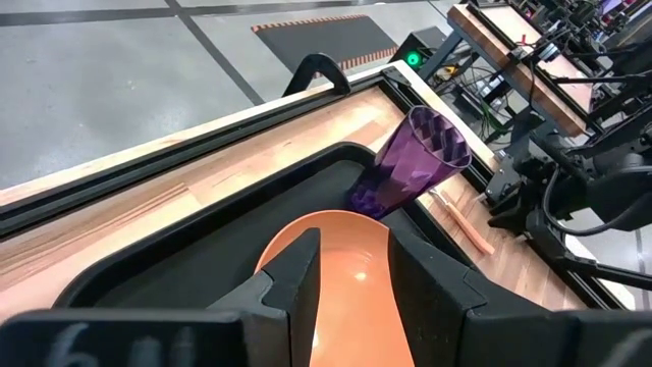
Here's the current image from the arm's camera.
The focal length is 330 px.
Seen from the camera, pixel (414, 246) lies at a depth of 90 mm.
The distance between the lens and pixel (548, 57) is 1267 mm.
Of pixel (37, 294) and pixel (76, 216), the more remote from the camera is pixel (76, 216).
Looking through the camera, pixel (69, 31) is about 1441 mm away.
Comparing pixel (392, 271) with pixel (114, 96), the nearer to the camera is pixel (392, 271).
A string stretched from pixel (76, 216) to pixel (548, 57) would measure 1547 mm.
